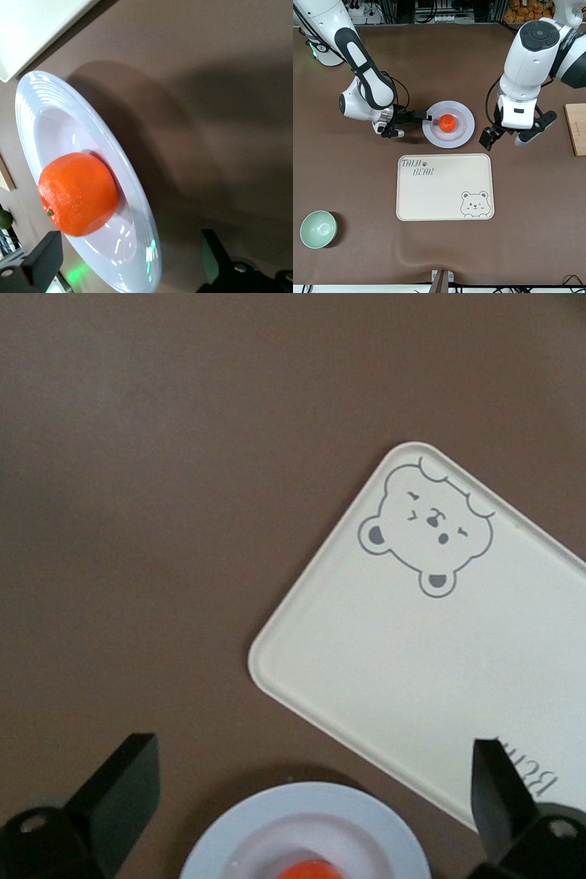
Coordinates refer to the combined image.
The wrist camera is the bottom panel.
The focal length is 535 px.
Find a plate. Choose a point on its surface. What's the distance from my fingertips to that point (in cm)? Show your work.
Where the fingertips would meet: pixel (315, 767), depth ≈ 16.4 cm
Plate: pixel (251, 851), depth ≈ 46.2 cm
Forward = object depth - fingertip depth = 46.2 - 16.4 = 29.8 cm
Right of the fingertips ≈ -7.6 cm
Down from the fingertips ≈ 18.6 cm
Distance = √(forward² + right² + down²) = √(29.8² + (-7.6)² + 18.6²) = 35.9 cm
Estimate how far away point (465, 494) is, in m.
0.496
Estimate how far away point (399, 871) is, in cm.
47.0
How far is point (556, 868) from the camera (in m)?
0.095
